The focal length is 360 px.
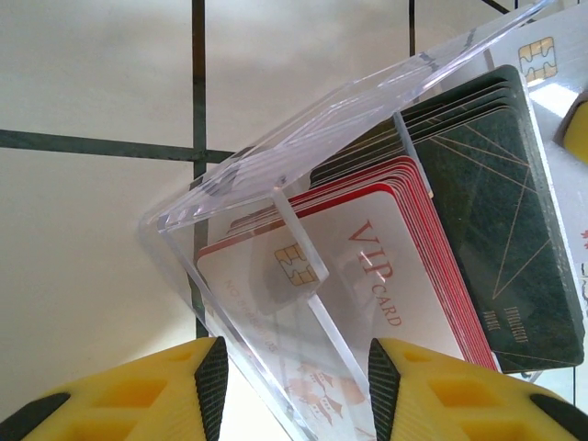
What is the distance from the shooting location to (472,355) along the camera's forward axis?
0.097 meters

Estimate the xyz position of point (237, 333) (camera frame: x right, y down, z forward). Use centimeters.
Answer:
(-1.7, 3.3, 10.9)

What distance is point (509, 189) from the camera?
89 millimetres

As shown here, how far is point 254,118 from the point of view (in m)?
0.119

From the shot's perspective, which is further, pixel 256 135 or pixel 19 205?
pixel 256 135

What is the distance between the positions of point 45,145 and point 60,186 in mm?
10

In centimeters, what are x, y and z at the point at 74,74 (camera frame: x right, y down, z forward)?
(-5.4, -3.7, 9.0)

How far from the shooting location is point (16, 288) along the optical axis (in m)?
0.084

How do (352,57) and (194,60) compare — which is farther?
(352,57)

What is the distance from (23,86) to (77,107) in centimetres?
1.1

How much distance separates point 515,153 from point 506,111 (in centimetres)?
1.0

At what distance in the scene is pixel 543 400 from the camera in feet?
0.202

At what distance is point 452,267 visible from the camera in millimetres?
89

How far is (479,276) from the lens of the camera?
0.332ft

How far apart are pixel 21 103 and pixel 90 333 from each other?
0.058 meters

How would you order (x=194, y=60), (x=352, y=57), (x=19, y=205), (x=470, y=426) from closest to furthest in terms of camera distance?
(x=470, y=426) < (x=19, y=205) < (x=194, y=60) < (x=352, y=57)

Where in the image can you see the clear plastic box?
(303, 138)

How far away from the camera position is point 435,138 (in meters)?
0.090
